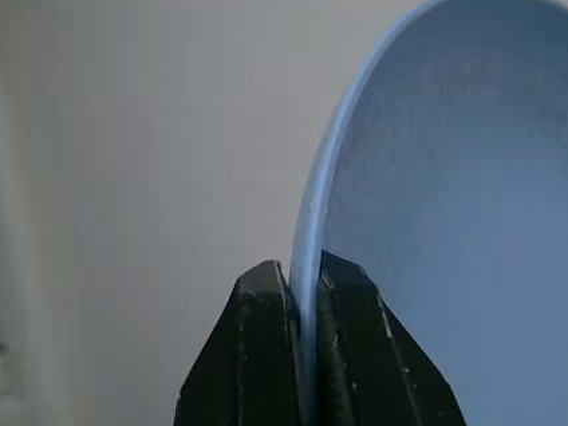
The distance from the camera to pixel [464, 350] is 13.6 cm.
Pixel [452, 418] and the blue plate @ [485, 272] differ in depth, and the closer of them is pixel [452, 418].
Of pixel [244, 357] and pixel [433, 194], the lower depth value goes to pixel [244, 357].
